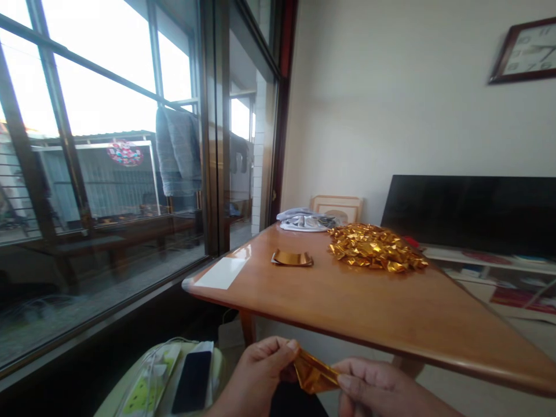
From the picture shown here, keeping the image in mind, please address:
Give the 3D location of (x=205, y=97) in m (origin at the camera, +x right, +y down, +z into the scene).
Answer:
(-0.341, -0.687, 0.873)

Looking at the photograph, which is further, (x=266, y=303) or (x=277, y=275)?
(x=277, y=275)

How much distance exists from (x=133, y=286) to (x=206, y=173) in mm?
1635

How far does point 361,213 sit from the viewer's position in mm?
1902

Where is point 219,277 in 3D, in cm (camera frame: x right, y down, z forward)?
(-30.5, 47.7, 92.5)

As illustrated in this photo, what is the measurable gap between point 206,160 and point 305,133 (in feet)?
4.506

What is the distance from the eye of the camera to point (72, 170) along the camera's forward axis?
1442 mm

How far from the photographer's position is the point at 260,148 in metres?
1.774

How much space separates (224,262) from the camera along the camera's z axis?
1.101 meters

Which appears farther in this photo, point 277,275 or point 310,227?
point 310,227

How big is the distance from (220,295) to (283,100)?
1.898 meters

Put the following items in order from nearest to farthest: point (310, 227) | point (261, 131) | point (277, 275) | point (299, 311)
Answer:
point (299, 311) → point (277, 275) → point (310, 227) → point (261, 131)

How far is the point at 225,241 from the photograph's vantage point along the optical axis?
3.624 feet

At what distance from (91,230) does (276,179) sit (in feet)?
5.955

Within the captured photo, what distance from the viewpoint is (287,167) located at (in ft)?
6.243

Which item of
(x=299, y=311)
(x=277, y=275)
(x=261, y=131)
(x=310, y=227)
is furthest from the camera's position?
(x=261, y=131)

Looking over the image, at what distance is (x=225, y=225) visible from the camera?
3.501 feet

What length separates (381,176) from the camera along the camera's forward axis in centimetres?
168.3

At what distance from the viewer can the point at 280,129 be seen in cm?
167.9

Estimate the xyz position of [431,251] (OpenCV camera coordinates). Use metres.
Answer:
(1.231, 0.462, 1.546)

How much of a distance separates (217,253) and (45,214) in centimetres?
151.0

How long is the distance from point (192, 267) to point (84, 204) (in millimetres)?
1546
